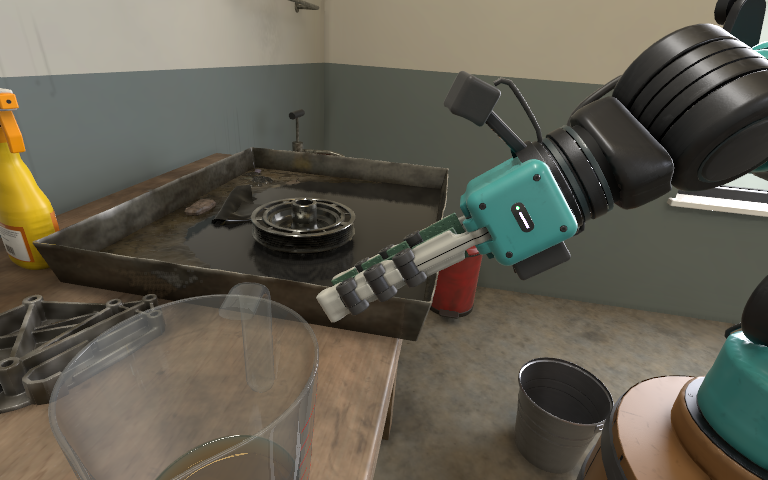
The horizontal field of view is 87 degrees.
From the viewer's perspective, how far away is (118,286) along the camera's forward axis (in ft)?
1.621

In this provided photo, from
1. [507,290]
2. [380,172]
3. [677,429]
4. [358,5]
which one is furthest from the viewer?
[507,290]

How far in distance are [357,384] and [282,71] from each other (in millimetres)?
1396

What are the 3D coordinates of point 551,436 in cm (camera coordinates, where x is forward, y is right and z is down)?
(120.3, 49.8, 58.4)

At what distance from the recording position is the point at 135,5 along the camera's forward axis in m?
0.802

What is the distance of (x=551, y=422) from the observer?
1178 millimetres

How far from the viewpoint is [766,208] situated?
1868 mm

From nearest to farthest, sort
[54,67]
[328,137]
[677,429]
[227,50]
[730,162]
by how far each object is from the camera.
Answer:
[730,162] → [677,429] → [54,67] → [227,50] → [328,137]

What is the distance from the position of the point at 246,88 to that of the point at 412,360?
3.960ft

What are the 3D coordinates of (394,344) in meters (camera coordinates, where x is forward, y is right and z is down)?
(0.446, 0.012, 0.115)

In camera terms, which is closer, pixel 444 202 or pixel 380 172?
pixel 444 202

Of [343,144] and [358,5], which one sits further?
[343,144]

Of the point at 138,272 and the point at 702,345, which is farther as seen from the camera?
the point at 702,345

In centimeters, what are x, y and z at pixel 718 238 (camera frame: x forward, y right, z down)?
(196.1, 161.9, -0.7)

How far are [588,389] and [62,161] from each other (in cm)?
151.8

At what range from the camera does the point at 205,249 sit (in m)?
0.591

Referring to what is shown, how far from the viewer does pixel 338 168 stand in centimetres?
95.6

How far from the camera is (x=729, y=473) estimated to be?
0.460 m

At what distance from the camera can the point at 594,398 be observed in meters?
1.312

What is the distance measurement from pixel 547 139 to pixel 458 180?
1.848m

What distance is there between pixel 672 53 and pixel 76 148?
2.824ft

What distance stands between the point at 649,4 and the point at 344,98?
134.3 cm

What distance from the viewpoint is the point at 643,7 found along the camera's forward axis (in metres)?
1.645
